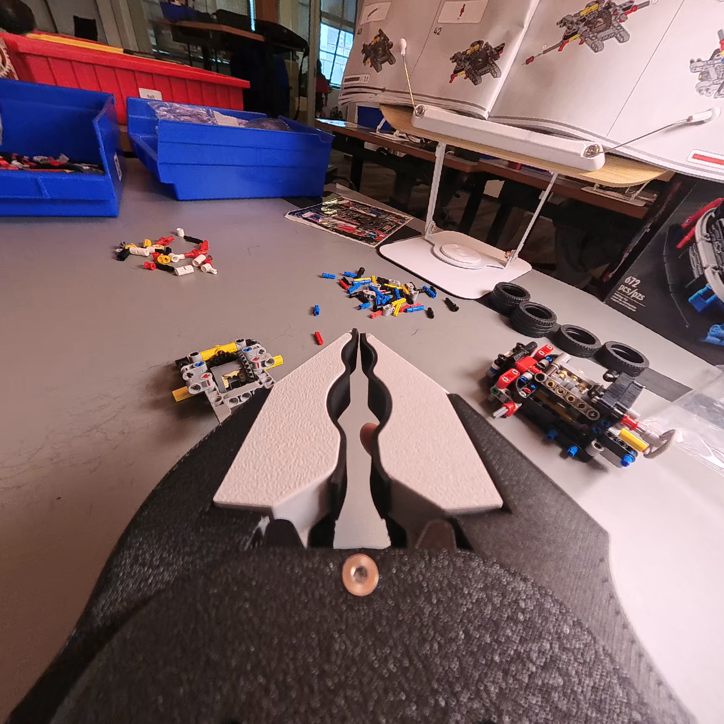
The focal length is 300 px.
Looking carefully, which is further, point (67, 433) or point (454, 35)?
point (454, 35)

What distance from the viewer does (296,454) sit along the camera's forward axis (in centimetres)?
7.5

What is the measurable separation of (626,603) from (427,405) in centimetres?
17.5

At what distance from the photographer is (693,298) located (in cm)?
35.7

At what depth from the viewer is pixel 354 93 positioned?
41.4 centimetres

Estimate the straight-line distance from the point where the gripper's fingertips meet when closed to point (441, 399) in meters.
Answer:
0.069

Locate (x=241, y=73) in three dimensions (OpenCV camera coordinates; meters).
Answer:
(-1.164, -2.789, 2.935)

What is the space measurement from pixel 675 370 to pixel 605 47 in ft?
1.070

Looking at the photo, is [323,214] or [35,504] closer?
[35,504]

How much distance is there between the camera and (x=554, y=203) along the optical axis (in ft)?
4.942

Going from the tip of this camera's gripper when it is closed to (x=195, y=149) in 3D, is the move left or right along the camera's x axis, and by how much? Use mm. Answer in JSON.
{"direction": "left", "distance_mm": 240}

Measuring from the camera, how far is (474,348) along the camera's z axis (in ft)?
0.999

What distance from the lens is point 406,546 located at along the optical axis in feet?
0.523

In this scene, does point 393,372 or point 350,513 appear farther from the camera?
point 350,513

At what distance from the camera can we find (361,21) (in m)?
0.402

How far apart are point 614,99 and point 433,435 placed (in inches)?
15.68

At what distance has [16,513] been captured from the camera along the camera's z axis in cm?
14.5

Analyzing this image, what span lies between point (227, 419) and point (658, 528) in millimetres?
263

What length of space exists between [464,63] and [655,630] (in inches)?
19.40

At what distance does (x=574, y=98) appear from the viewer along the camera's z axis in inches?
11.51

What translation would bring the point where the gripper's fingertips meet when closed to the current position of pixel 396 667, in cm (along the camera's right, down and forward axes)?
(0.5, 5.5, -11.2)

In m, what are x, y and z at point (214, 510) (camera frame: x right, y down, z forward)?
(-0.030, 0.031, 0.063)

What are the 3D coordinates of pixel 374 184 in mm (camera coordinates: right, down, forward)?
(149, -2154, 3696)

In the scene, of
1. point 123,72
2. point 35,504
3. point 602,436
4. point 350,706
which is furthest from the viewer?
point 123,72

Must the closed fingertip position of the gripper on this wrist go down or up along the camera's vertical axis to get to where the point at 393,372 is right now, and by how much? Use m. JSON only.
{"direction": "down", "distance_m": 0.018}

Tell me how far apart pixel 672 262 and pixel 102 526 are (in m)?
0.583

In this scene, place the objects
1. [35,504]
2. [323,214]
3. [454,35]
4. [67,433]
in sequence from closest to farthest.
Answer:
[35,504], [67,433], [454,35], [323,214]
